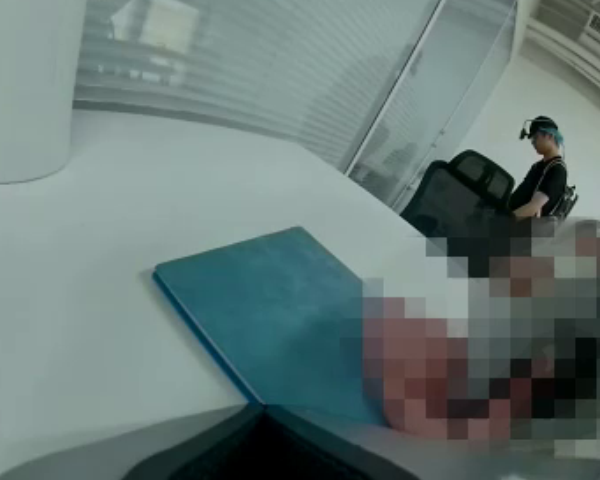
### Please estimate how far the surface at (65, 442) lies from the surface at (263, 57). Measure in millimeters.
approximately 619 millimetres

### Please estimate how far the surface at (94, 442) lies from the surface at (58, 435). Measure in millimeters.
approximately 14 millimetres

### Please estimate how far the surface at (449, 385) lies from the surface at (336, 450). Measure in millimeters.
approximately 103 millimetres

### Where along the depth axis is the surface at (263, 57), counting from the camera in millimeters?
approximately 489 millimetres

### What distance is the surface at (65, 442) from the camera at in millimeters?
approximately 56 millimetres

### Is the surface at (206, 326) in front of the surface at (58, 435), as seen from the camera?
no

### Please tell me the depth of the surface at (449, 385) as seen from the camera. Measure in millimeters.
approximately 134 millimetres

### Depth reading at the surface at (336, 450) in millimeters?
approximately 67 millimetres

